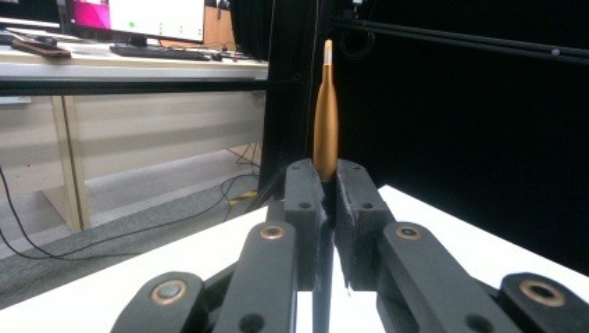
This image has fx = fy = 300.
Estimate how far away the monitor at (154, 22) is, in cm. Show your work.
True size ≈ 60.1 cm
Edge pixels: (70, 22), (203, 22)
Apparent size = 203 − 70 = 133 px
Distance from the camera = focal length × true size ÷ apparent size = 300 × 60.1 ÷ 133 = 135.6 cm
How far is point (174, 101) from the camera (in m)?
1.452
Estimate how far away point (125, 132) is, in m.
1.322
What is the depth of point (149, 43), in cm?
164.8
